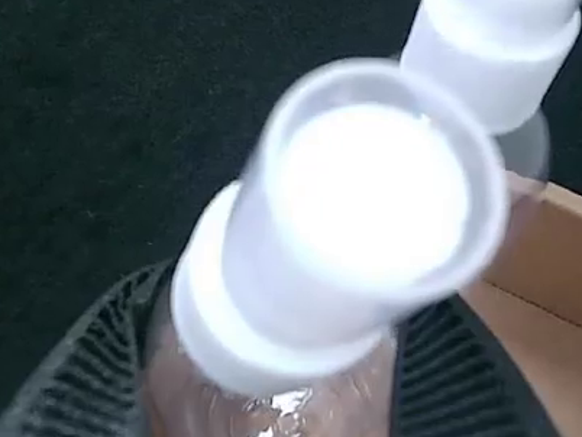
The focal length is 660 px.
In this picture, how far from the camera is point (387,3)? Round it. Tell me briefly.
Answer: 26 centimeters or so.
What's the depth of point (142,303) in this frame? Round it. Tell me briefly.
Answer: Roughly 11 centimeters from the viewpoint.
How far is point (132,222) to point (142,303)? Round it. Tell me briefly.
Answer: Looks like 11 centimeters.
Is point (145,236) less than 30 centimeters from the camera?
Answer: Yep
